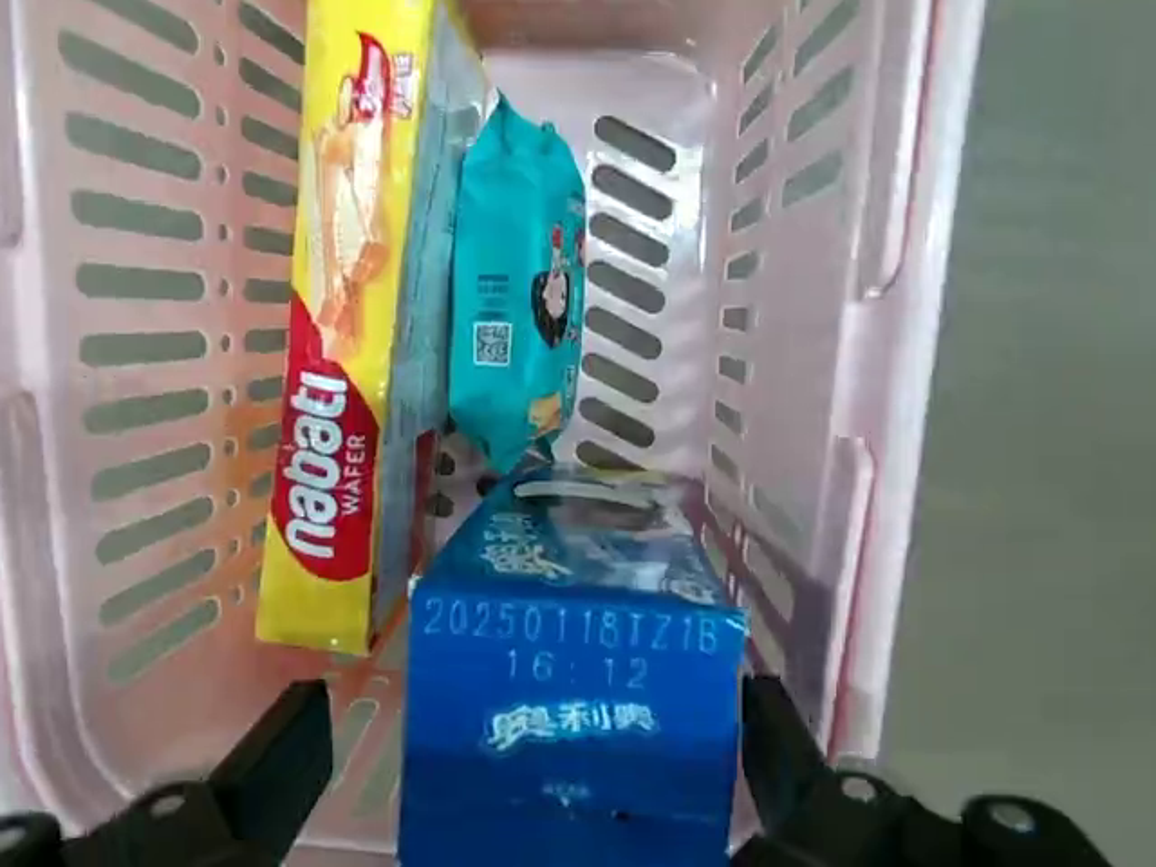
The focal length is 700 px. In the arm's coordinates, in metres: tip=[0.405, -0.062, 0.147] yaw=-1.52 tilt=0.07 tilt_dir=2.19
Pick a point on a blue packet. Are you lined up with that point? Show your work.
Blue packet: pixel (580, 636)
Spot straight below the gripper: (542, 681)
Gap right in the picture: about 0.011 m
Gap up in the picture: about 0.025 m
Picture right, in the arm's axes = (cos(yaw), sin(yaw)) = (cos(-1.52), sin(-1.52)) = (0.051, -0.999)
Picture up, in the arm's axes = (-sin(yaw), cos(yaw)) = (0.999, 0.051)
Move = gap right * picture right + gap up * picture up = 0.011 * (0.051, -0.999) + 0.025 * (0.999, 0.051) = (0.026, -0.010) m
Target = tip + move = (0.405, -0.062) + (0.026, -0.010) = (0.431, -0.072) m
Length of the move = sqrt(0.026^2 + (-0.010)^2) = 0.028 m
Lined up (within 0.02 m)? 0.028 >= 0.02, so no
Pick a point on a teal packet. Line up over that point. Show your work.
Teal packet: pixel (519, 239)
Spot straight below the gripper: (542, 681)
Gap right in the picture: about -0.016 m
Gap up in the picture: about 0.106 m
Picture right, in the arm's axes = (cos(yaw), sin(yaw)) = (cos(-1.52), sin(-1.52)) = (0.051, -0.999)
Picture up, in the arm's axes = (-sin(yaw), cos(yaw)) = (0.999, 0.051)
Move = gap right * picture right + gap up * picture up = -0.016 * (0.051, -0.999) + 0.106 * (0.999, 0.051) = (0.105, 0.021) m
Target = tip + move = (0.405, -0.062) + (0.105, 0.021) = (0.510, -0.041) m
Length of the move = sqrt(0.105^2 + 0.021^2) = 0.107 m
Lined up to begin with (within 0.02 m)? 0.107 >= 0.02, so no
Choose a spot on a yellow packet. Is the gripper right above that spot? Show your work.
Yellow packet: pixel (391, 64)
Spot straight below the gripper: (542, 681)
Gap right in the picture: about -0.041 m
Gap up in the picture: about 0.145 m
Picture right, in the arm's axes = (cos(yaw), sin(yaw)) = (cos(-1.52), sin(-1.52)) = (0.051, -0.999)
Picture up, in the arm's axes = (-sin(yaw), cos(yaw)) = (0.999, 0.051)
Move = gap right * picture right + gap up * picture up = -0.041 * (0.051, -0.999) + 0.145 * (0.999, 0.051) = (0.143, 0.048) m
Target = tip + move = (0.405, -0.062) + (0.143, 0.048) = (0.548, -0.014) m
Length of the move = sqrt(0.143^2 + 0.048^2) = 0.151 m
Lined up (within 0.02 m)? 0.151 >= 0.02, so no
